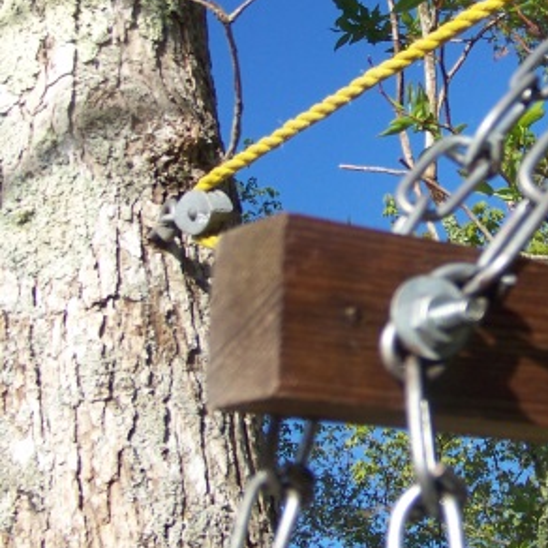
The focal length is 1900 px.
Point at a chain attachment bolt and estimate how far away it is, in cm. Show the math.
Position in the image: (434, 316)
Edges: (391, 312), (479, 321)
Span in pixels = √((479 - 391)² + (321 - 312)²) = 88 px
Physical span ≈ 4.6 cm
Distance = focal length · physical span / span in pixels = 1900 · 4.6 / 88 = 99.3 cm
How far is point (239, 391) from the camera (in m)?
1.023
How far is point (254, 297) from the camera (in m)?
1.041
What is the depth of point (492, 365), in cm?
107.3
